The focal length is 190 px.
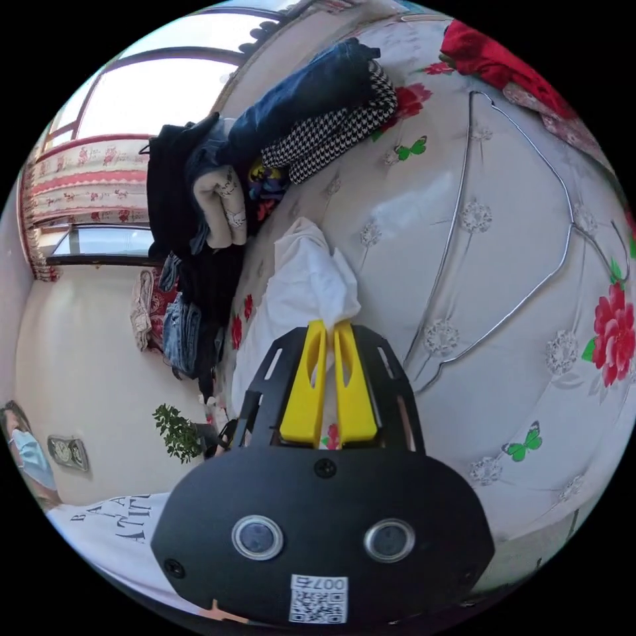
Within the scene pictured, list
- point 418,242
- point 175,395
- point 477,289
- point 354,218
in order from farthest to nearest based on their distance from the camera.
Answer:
point 175,395
point 354,218
point 418,242
point 477,289

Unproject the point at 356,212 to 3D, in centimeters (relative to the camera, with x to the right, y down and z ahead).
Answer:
(6.0, -17.7, 26.1)

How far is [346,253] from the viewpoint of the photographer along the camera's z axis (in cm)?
27.8

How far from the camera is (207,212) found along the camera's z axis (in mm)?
413

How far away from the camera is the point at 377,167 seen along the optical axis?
0.23 metres

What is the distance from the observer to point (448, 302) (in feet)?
0.54

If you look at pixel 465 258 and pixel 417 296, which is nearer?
pixel 465 258

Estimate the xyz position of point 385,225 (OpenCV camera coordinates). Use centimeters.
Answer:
(9.0, -13.4, 22.1)

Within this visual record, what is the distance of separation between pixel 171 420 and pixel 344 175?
1712 millimetres

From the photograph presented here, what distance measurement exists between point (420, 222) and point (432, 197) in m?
0.04

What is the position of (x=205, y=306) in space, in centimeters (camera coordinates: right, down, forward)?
(-54.3, -8.7, 78.7)

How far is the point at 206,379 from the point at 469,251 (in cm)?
169.6

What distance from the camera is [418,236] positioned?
0.614 ft

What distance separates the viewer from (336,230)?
295 mm

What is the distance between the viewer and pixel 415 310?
19.3cm

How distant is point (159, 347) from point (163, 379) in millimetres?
333

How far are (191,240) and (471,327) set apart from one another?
73.4cm

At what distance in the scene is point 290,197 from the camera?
17.24 inches

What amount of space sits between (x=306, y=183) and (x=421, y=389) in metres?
0.49

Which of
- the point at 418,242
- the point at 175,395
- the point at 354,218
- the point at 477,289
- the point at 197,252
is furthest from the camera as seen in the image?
the point at 175,395

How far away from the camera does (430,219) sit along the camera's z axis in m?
0.17

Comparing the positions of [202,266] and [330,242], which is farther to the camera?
[202,266]

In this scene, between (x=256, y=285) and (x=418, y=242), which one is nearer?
(x=418, y=242)
